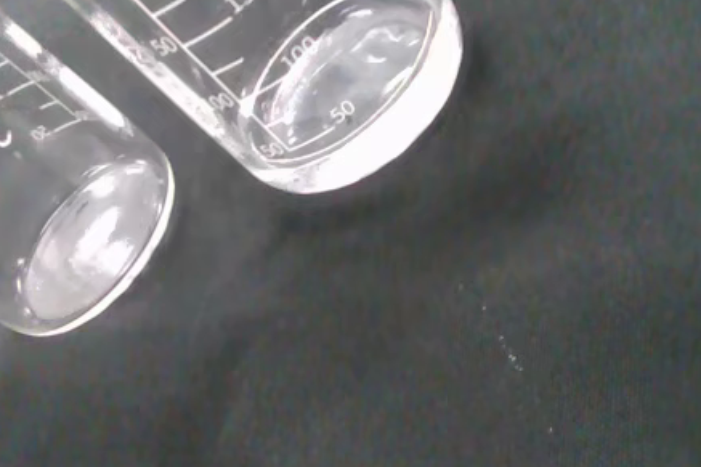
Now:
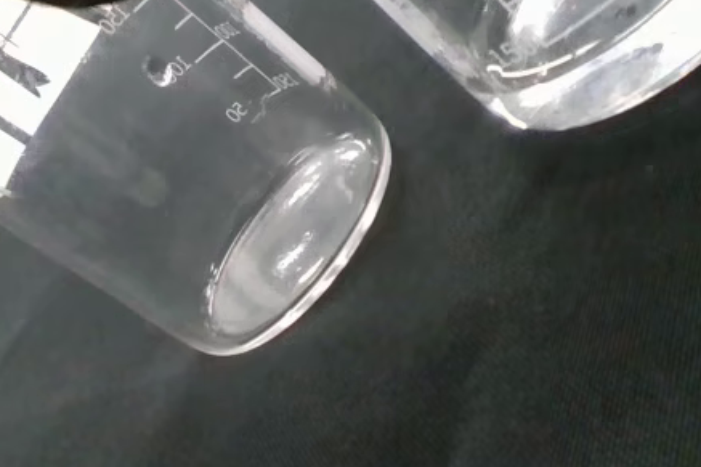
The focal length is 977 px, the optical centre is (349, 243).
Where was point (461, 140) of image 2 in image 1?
[228, 184]
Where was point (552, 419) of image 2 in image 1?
[288, 398]
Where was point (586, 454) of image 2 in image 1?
[307, 421]
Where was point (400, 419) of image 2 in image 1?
[188, 394]
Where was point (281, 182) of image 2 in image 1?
[88, 204]
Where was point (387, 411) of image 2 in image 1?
[179, 388]
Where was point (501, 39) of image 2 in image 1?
[261, 142]
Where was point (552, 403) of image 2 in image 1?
[288, 388]
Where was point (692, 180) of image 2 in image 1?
[376, 248]
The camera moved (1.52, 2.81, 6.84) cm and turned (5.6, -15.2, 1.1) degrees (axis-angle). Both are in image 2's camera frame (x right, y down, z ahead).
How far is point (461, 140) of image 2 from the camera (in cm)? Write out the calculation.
In image 1: (228, 184)
Lens distortion: small
With the camera's turn undone = (228, 184) rotated by (-5.6, 15.2, -1.1) degrees = (489, 280)
Parallax in y = 280 − 140 = 140 px
Pixels from centre = 280 − 243 = 37 px
Depth = (focal length × move down − pixels from centre × move ahead) / parallax = (977 × 2.81 − 37 × 6.84) / 140 = (2745.37 − 253.08) / 140 = 2492.29 / 140 = 17.8 cm
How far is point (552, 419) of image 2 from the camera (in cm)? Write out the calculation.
In image 1: (288, 398)
Lens distortion: small
With the camera's turn undone = (288, 398) rotated by (-5.6, 15.2, -1.1) degrees = (556, 501)
Parallax in y = 501 − 419 = 82 px
Pixels from centre = 501 − 243 = 258 px
Depth = (focal length × move down − pixels from centre × move ahead) / parallax = (977 × 2.81 − 258 × 6.84) / 82 = (2745.37 − 1764.72) / 82 = 980.65 / 82 = 12.0 cm
